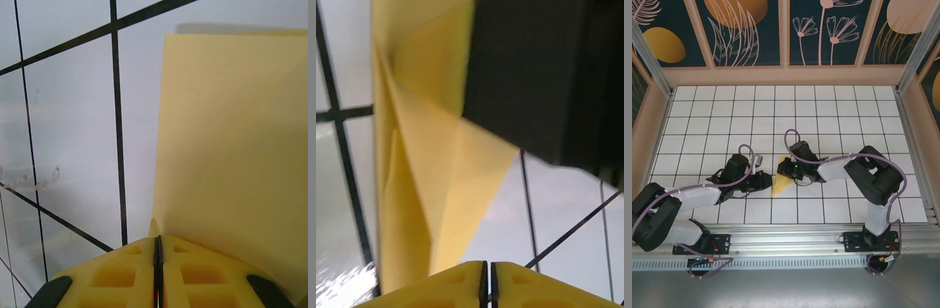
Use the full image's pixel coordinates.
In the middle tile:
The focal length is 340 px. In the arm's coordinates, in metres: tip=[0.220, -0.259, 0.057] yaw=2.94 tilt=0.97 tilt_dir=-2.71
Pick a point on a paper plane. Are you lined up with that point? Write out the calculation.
Paper plane: at (427, 169)
Spot straight below the gripper: (387, 249)
Offset right in the image ≈ 0.018 m
Offset up in the image ≈ 0.030 m
Image right, in the arm's axes = (cos(yaw), sin(yaw)) = (cos(2.94), sin(2.94)) = (-0.980, 0.200)
Image up, in the arm's axes = (-sin(yaw), cos(yaw)) = (-0.200, -0.980)
Move = offset right · image right + offset up · image up = 0.018 · (-0.980, 0.200) + 0.030 · (-0.200, -0.980) = (-0.024, -0.026) m
New position = tip + move = (0.220, -0.259) + (-0.024, -0.026) = (0.196, -0.285) m
Length of the move = √((-0.024)² + (-0.026)²) = 0.035 m
Lined up (within 0.02 m)? 0.035 ≥ 0.02, so no
